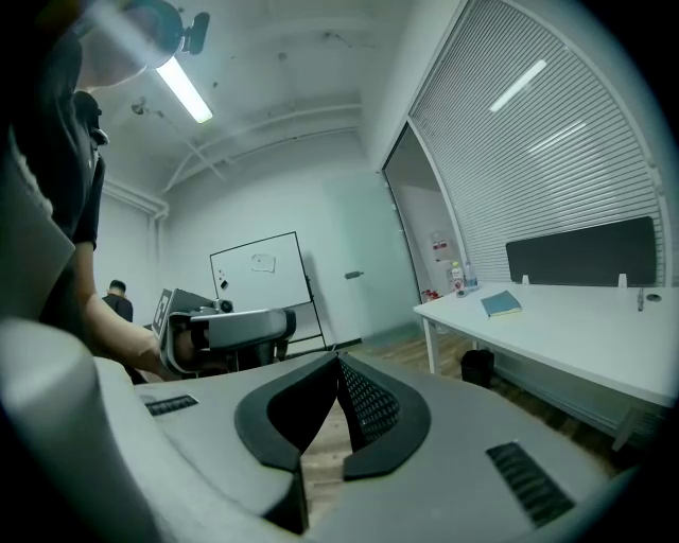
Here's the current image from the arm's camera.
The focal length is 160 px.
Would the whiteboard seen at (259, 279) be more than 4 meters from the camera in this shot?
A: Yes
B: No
B
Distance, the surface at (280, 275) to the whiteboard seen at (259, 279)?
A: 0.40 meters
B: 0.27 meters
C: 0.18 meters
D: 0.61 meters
B
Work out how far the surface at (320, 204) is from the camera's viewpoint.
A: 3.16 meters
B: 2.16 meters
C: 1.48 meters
B
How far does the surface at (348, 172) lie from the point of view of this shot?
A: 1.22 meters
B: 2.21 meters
B
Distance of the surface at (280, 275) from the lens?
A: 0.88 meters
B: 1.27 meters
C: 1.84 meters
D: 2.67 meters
C
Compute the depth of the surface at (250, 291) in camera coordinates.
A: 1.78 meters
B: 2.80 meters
A
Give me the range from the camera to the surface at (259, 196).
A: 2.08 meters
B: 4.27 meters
A
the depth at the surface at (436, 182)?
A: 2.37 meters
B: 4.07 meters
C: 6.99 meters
A
